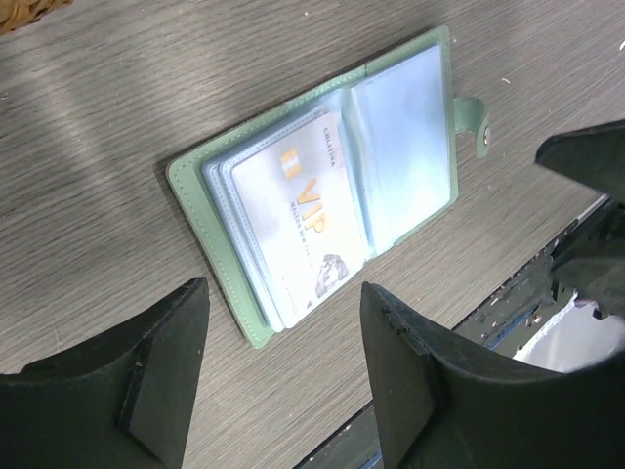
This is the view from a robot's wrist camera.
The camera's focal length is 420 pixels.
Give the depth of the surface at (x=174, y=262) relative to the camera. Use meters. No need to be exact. 0.17
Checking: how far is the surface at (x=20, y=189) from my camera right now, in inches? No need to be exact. 5
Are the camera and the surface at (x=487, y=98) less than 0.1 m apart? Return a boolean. False
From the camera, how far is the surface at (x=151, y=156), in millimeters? 151
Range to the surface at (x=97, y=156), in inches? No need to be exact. 5
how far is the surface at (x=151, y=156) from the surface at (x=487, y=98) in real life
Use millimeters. 209
